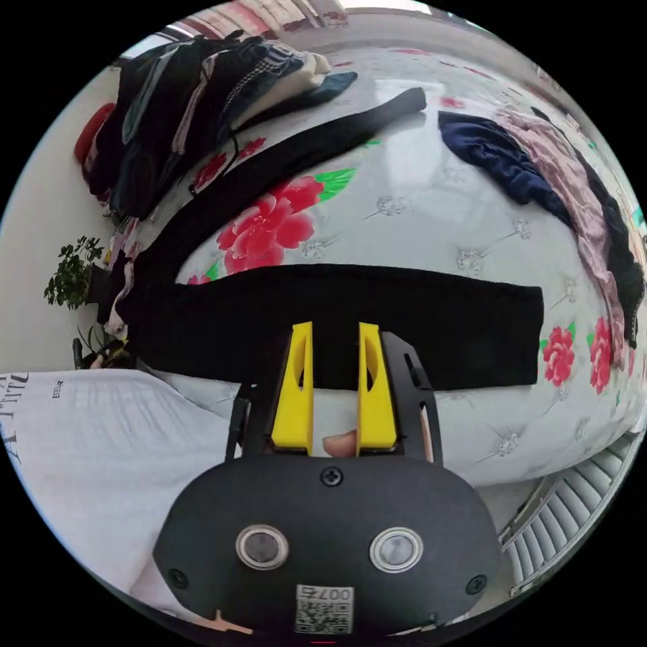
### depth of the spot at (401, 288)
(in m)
0.211

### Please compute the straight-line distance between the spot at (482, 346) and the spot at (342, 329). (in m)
0.174

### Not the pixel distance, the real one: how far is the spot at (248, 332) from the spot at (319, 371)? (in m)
0.125

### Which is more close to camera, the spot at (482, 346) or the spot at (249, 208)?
spot at (482, 346)

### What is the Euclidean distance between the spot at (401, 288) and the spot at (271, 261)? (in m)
0.188

